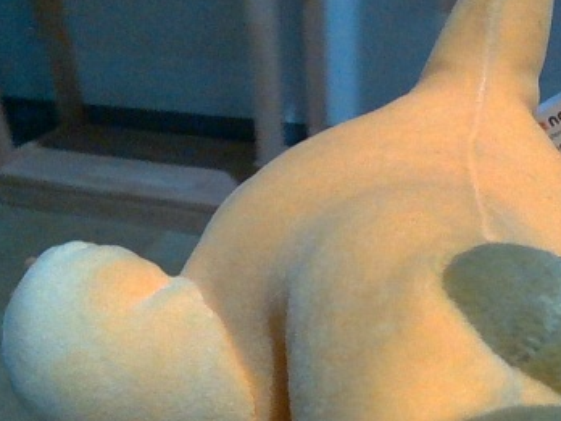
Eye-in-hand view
Distance to point (x=321, y=5) exceeds distance to point (x=105, y=363) by how much? -> approximately 992 millimeters
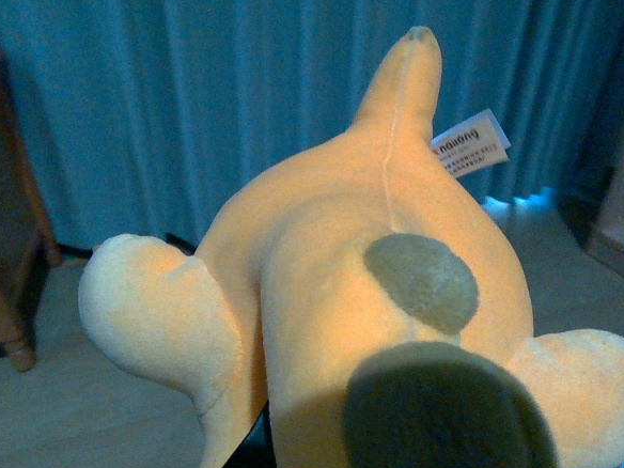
Distance to point (x=237, y=102) exceeds distance to the plush toy seen at (x=365, y=293) by how much? -> approximately 845 millimeters
